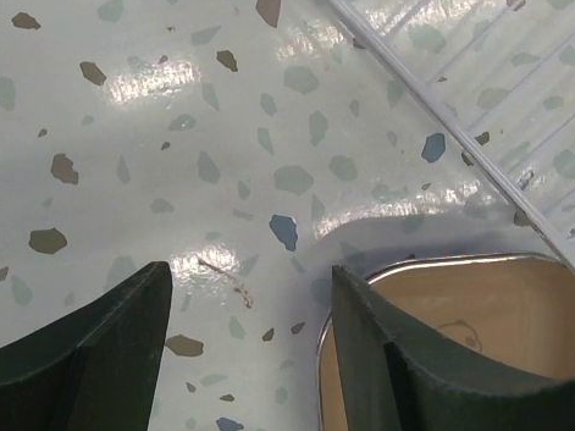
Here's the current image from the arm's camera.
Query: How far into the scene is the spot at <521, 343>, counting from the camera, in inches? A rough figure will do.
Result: About 11 in.
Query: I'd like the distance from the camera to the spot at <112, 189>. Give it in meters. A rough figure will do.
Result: Its depth is about 0.24 m.
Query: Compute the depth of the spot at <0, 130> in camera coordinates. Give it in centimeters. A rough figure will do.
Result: 23 cm.
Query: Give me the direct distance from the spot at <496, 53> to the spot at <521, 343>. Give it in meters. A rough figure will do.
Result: Roughly 0.16 m.
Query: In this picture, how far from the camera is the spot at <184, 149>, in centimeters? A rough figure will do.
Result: About 24 cm from the camera.
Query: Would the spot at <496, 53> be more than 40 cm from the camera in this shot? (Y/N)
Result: N
